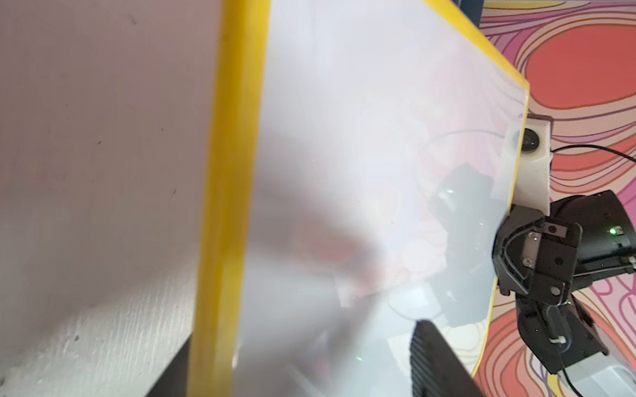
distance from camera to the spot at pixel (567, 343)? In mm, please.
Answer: 398
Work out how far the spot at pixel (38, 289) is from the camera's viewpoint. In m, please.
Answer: 0.132
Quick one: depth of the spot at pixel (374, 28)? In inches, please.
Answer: 2.9
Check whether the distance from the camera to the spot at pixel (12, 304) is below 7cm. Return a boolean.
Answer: false
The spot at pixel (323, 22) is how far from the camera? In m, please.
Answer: 0.061
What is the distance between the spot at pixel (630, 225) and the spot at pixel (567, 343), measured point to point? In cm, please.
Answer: 12.6
